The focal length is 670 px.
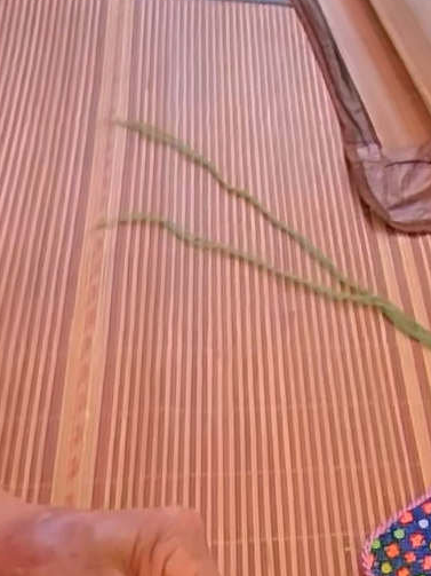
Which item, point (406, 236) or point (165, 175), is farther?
point (165, 175)

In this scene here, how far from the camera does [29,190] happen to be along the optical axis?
72.9cm

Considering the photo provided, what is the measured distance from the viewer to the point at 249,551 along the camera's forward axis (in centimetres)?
47.6

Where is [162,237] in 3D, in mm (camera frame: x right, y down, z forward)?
(-50, -48, 679)

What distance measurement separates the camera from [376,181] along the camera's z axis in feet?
2.324

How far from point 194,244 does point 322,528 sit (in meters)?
0.310

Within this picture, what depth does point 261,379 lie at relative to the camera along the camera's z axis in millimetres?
574

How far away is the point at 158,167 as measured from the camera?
75.4 cm

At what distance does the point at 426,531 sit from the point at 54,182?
51.0cm

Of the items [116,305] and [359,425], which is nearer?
[359,425]

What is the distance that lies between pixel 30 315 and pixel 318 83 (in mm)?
450

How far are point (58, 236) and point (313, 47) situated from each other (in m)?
0.434

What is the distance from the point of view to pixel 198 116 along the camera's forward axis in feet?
2.578

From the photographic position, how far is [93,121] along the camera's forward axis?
2.573 feet

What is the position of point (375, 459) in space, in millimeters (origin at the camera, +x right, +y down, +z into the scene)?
(129, 138, 517)

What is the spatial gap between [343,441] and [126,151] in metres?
0.410

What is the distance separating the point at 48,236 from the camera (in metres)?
0.685

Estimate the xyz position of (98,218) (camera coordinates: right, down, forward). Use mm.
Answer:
(-116, -68, 703)

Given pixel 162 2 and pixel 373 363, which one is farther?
pixel 162 2

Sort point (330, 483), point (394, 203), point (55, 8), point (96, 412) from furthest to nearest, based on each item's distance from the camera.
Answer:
1. point (55, 8)
2. point (394, 203)
3. point (96, 412)
4. point (330, 483)

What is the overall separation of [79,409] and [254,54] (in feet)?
1.629

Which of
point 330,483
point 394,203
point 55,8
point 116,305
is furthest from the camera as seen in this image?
point 55,8

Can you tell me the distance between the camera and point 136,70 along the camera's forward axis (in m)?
0.819
